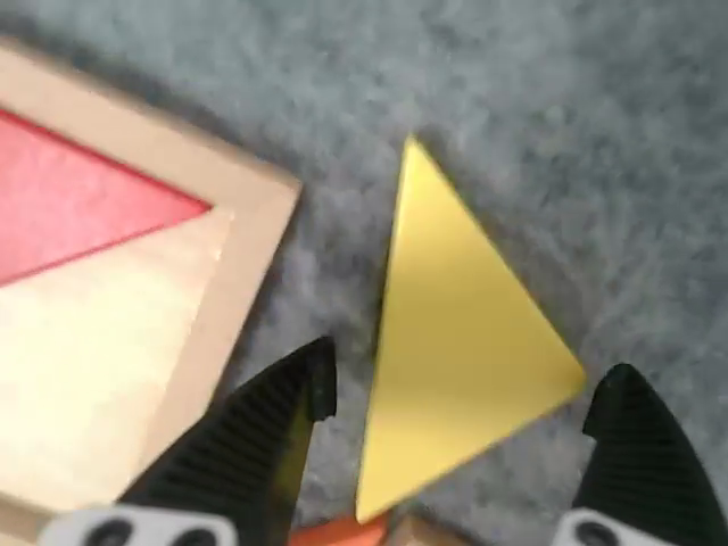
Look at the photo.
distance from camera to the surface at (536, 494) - 13.5 centimeters
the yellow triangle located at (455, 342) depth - 10.8 centimeters
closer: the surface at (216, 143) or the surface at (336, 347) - the surface at (216, 143)
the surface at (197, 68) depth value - 9.8 centimeters
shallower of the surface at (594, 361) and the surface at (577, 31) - the surface at (577, 31)
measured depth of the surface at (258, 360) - 11.9 centimeters
